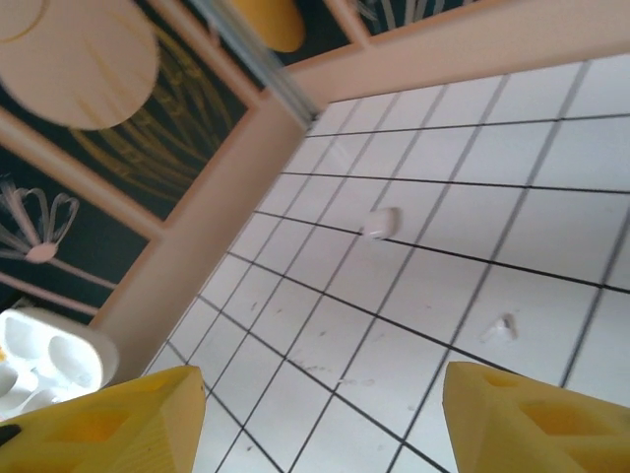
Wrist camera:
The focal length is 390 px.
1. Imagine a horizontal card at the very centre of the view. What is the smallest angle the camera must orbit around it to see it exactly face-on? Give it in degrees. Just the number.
54
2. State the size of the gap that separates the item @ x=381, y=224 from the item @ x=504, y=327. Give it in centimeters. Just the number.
18.6
